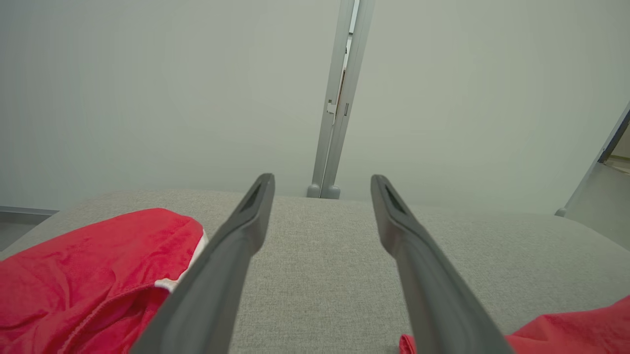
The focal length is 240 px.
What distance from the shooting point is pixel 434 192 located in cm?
82.9

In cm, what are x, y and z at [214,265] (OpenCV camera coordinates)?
(-2.7, 2.6, 6.4)

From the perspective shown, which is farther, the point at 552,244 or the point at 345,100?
the point at 345,100

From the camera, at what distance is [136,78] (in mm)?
586

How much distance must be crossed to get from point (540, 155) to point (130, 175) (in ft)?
4.367

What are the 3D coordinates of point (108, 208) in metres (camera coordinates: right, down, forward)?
(-0.308, 0.059, 0.350)

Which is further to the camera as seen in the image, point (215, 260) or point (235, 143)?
point (235, 143)

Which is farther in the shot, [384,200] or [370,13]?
[370,13]

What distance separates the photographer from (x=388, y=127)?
71.0 cm

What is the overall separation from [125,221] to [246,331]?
202 millimetres

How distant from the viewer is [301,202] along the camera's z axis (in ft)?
1.453

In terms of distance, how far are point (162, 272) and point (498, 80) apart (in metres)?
0.892

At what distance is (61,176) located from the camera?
667 mm

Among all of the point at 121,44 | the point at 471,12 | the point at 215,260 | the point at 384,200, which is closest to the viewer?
the point at 215,260

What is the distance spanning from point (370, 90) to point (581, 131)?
78.1 cm

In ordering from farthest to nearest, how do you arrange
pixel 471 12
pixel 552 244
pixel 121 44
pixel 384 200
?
pixel 471 12
pixel 121 44
pixel 552 244
pixel 384 200

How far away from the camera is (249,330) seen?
0.215m

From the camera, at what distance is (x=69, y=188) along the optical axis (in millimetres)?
685

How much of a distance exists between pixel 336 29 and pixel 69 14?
0.621m

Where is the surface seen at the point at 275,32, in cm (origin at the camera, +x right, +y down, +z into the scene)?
(-9.3, -33.2, 57.8)

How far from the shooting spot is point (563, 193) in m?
0.893

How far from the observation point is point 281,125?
67.7 cm

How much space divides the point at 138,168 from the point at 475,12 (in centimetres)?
101.2
